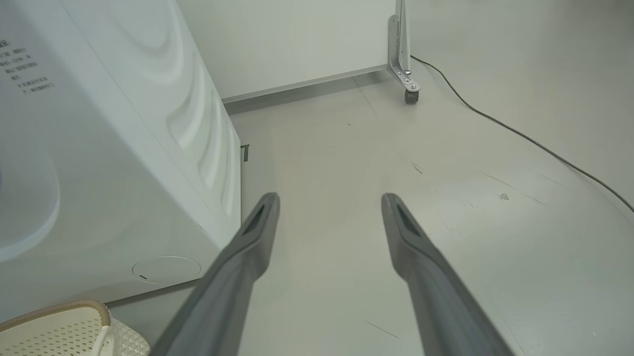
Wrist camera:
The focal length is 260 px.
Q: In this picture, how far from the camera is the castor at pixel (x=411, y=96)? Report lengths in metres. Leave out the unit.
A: 0.815
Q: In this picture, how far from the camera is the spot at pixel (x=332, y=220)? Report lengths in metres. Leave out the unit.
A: 0.564
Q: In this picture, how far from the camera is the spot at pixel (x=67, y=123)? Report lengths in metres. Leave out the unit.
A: 0.243
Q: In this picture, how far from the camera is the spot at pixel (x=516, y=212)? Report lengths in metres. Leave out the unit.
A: 0.514
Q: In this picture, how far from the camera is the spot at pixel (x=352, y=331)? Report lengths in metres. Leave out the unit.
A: 0.402
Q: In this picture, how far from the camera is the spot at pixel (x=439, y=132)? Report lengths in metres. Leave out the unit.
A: 0.723
